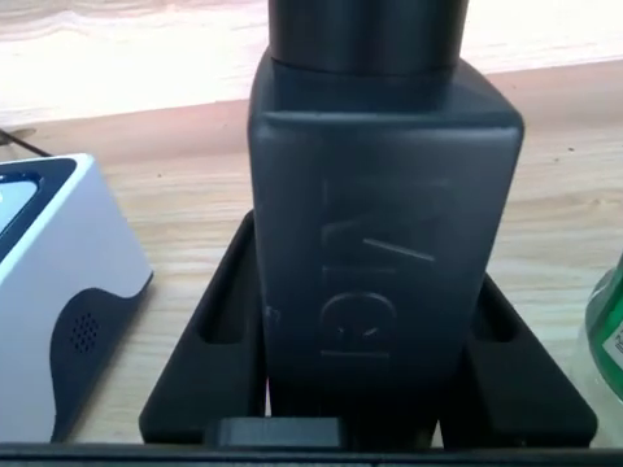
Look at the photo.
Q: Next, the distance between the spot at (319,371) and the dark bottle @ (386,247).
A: About 3.0 centimetres
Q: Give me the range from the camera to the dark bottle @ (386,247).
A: About 6.3 centimetres
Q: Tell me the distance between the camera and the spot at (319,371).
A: About 7.9 centimetres
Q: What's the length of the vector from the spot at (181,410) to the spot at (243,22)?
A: About 39.2 centimetres
